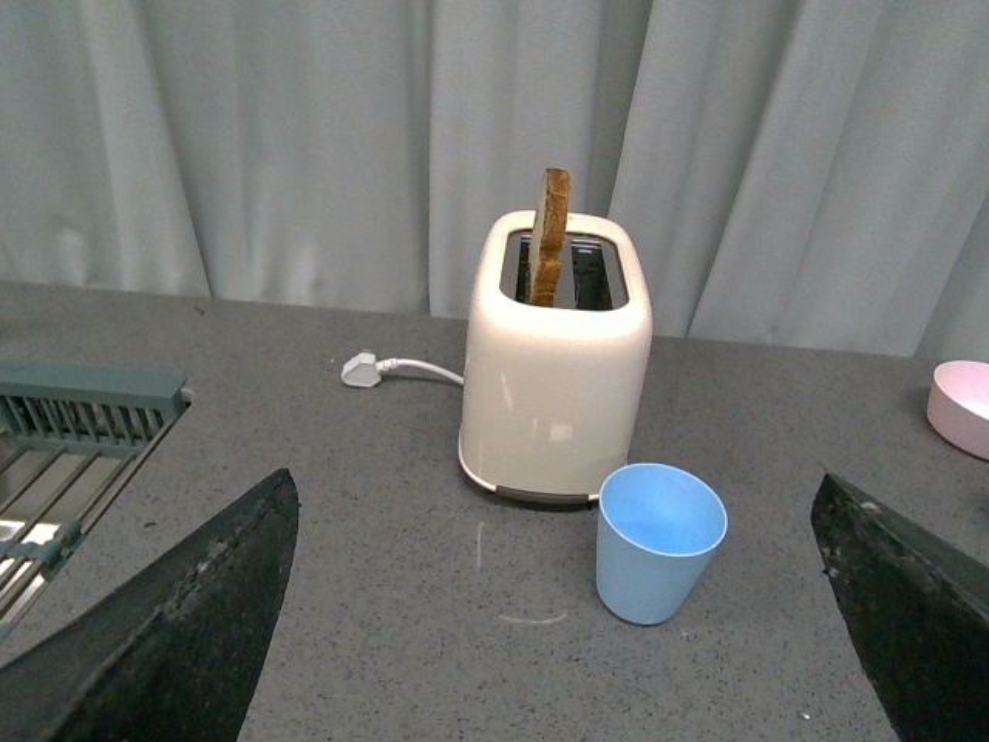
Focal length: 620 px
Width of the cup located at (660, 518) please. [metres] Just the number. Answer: 0.073
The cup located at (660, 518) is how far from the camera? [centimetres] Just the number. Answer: 42.7
